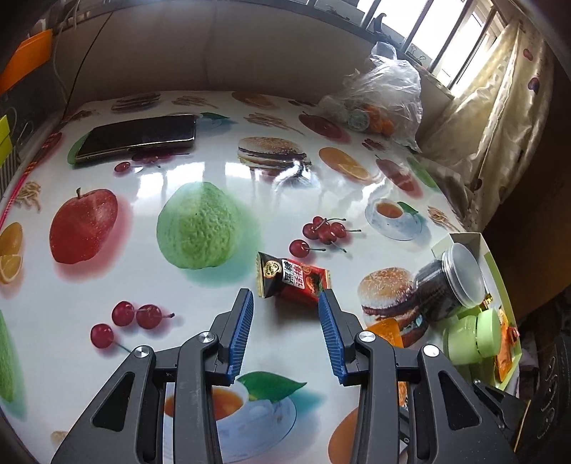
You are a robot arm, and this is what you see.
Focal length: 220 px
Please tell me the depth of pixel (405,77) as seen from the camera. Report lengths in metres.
0.278
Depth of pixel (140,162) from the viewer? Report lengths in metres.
0.188
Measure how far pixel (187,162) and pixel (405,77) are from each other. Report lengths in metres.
0.404
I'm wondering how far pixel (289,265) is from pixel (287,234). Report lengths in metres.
0.042
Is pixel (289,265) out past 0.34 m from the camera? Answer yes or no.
No.
